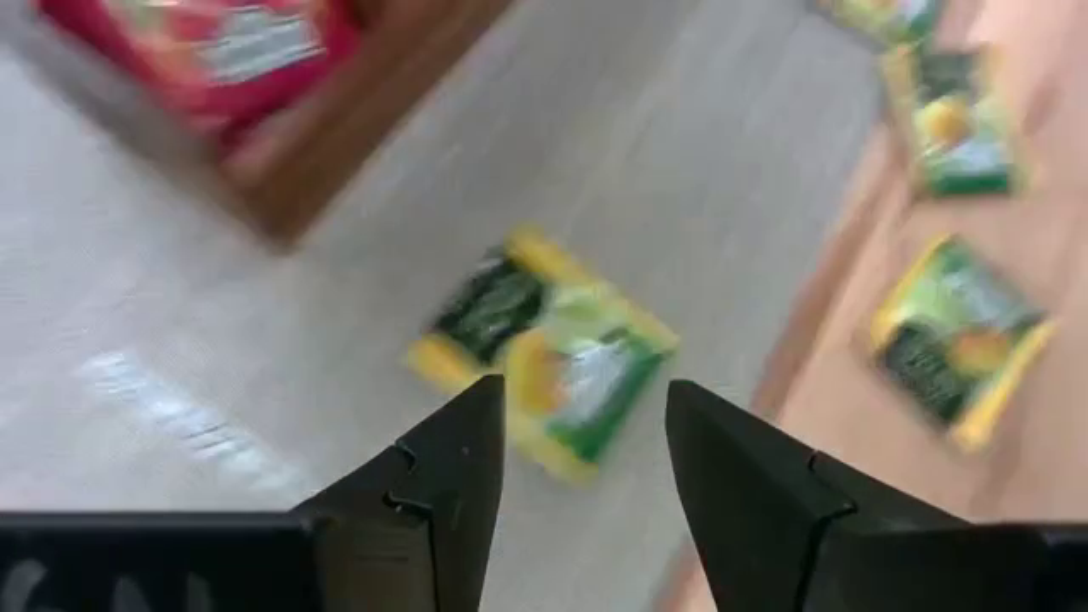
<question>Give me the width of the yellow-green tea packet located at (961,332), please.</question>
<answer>Approximately 6.9cm</answer>
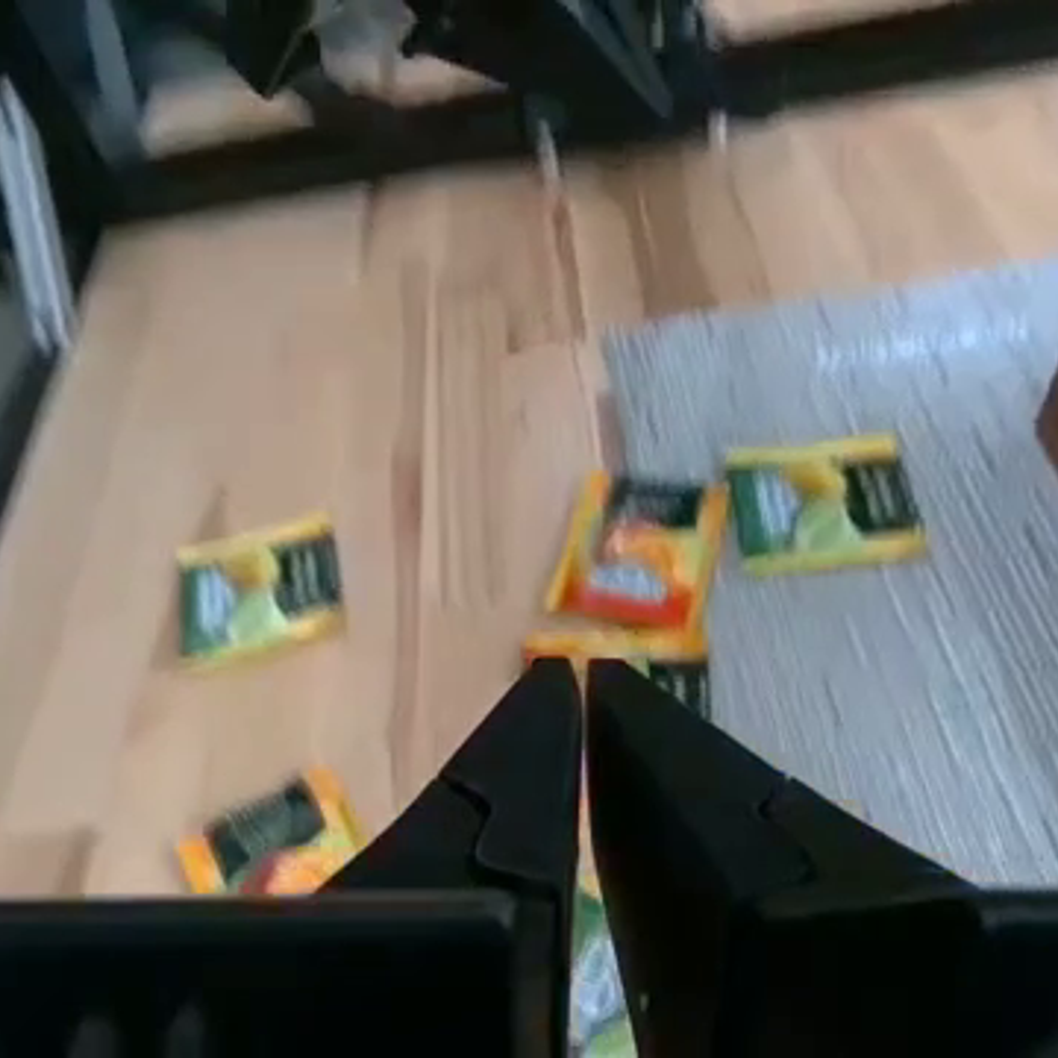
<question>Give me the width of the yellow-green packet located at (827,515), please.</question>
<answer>Approximately 7.5cm</answer>
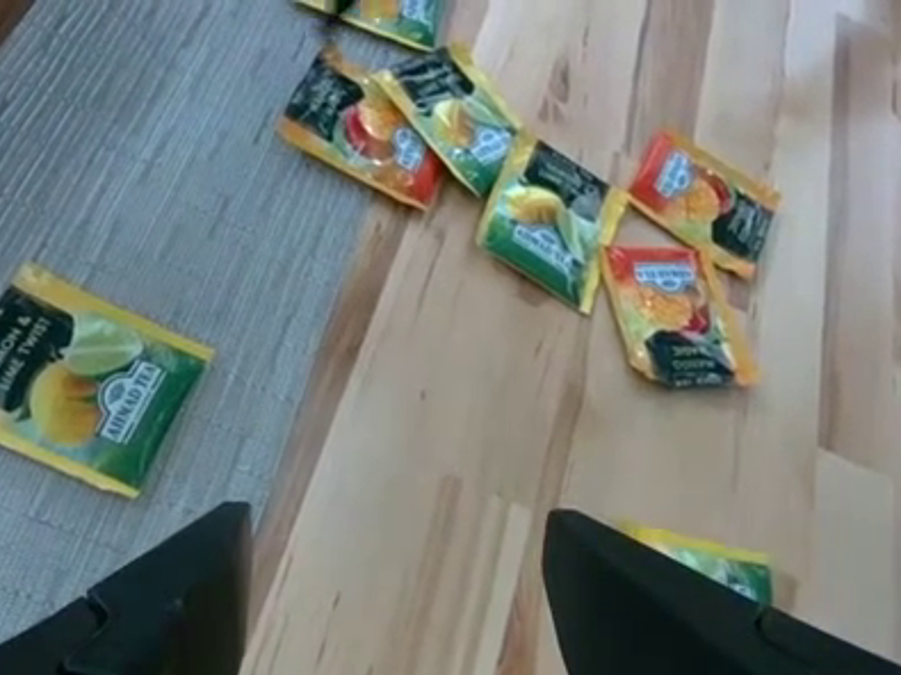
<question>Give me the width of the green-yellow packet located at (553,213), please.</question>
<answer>Approximately 5.9cm</answer>
